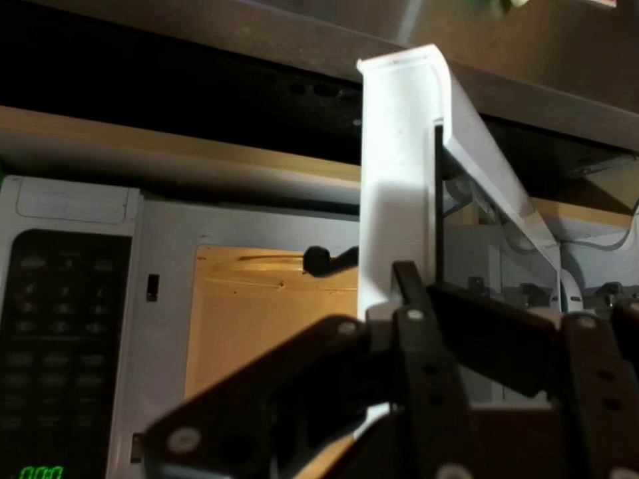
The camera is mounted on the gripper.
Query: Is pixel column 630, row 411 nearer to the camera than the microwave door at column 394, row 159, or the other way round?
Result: pixel column 630, row 411
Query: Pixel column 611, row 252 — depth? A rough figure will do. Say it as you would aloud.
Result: sixty centimetres
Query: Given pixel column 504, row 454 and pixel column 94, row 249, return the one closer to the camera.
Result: pixel column 504, row 454
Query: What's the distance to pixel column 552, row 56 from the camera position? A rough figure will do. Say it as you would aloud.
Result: thirty-nine centimetres
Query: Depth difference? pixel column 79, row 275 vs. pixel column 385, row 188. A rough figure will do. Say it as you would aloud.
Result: nineteen centimetres
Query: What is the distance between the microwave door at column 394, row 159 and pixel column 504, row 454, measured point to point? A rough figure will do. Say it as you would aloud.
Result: twelve centimetres
